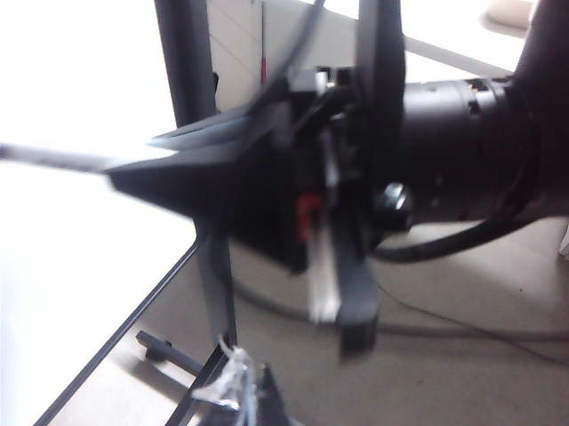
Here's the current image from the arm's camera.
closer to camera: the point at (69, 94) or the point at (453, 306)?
the point at (69, 94)
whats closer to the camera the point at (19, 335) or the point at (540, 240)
the point at (19, 335)
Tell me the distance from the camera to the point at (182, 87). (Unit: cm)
about 31.2 cm
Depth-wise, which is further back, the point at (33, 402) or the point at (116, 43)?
the point at (33, 402)
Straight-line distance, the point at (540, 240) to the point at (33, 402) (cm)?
about 133.7 cm
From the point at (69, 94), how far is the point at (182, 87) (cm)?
about 9.6 cm
